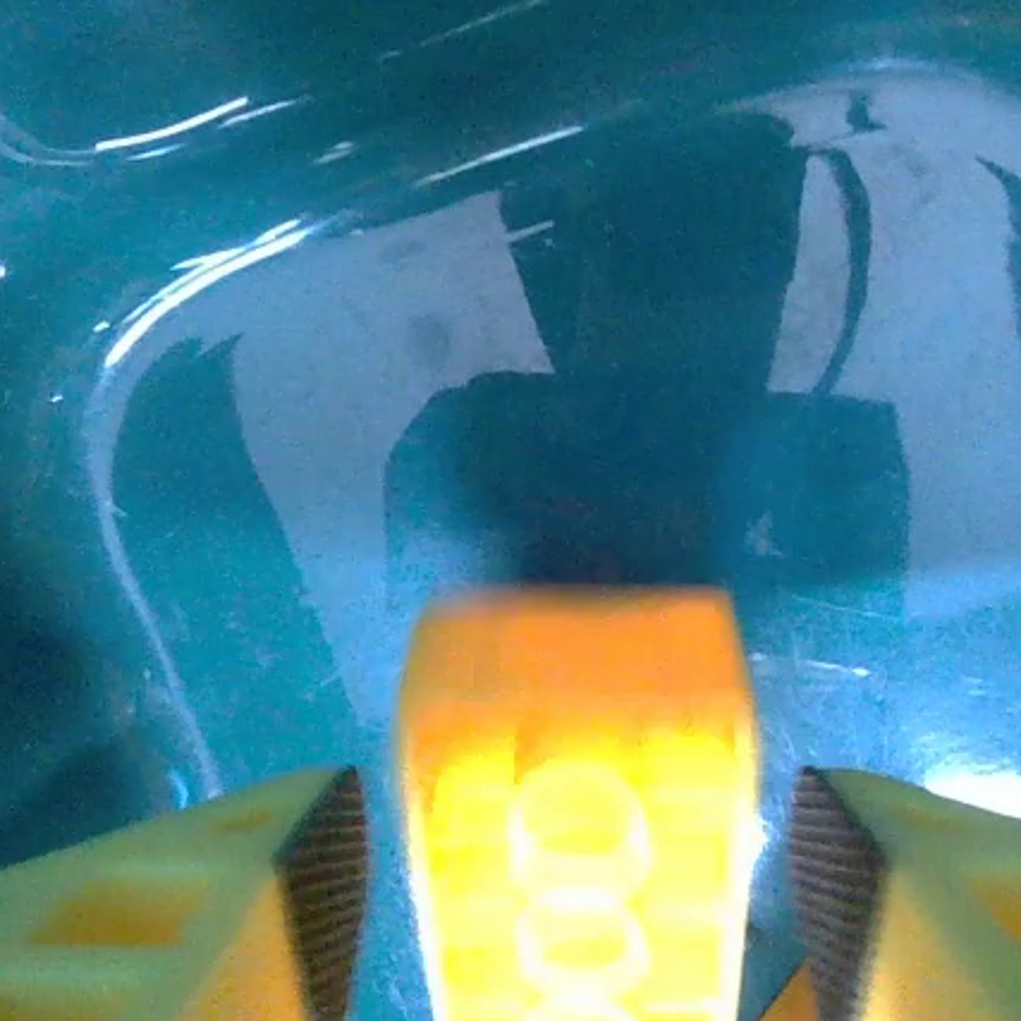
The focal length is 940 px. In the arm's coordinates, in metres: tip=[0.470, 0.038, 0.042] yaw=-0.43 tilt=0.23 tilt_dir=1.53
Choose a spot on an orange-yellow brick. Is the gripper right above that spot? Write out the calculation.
Orange-yellow brick: at (572, 699)
Spot straight below the gripper: (579, 816)
Error right in the picture ≈ 0.000 m
Error up in the picture ≈ 0.014 m
Picture right, in the arm's axes = (cos(yaw), sin(yaw)) = (cos(-0.43), sin(-0.43)) = (0.909, -0.417)
Picture up, in the arm's axes = (-sin(yaw), cos(yaw)) = (0.417, 0.909)
Move = error right × picture right + error up × picture up = 0.000 × (0.909, -0.417) + 0.014 × (0.417, 0.909) = (0.006, 0.013) m
New position = tip + move = (0.470, 0.038) + (0.006, 0.013) = (0.476, 0.051) m
Length of the move = √(0.006² + 0.013²) = 0.014 m
Lined up (within 0.02 m)? 0.014 < 0.02, so yes
